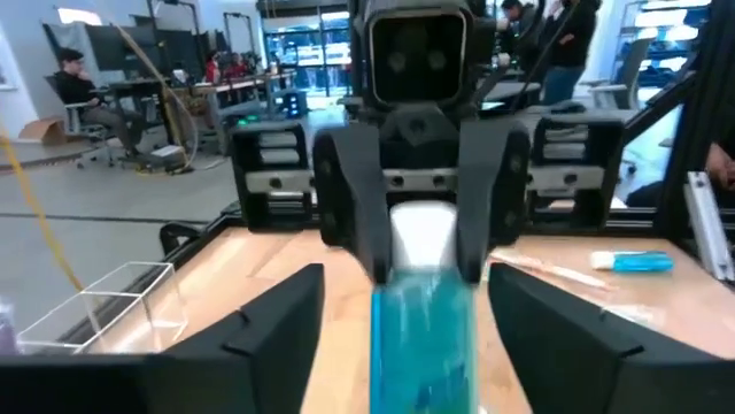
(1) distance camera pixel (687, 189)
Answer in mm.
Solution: Looks like 516 mm.
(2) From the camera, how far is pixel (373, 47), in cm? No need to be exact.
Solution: It's 18 cm away.
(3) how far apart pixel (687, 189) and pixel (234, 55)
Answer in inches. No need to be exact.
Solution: Roughly 204 in in a straight line.
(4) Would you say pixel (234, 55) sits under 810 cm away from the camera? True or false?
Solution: True.
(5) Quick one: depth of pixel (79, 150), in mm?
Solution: Estimated at 4624 mm.
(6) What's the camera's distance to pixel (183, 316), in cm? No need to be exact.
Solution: 44 cm or so.
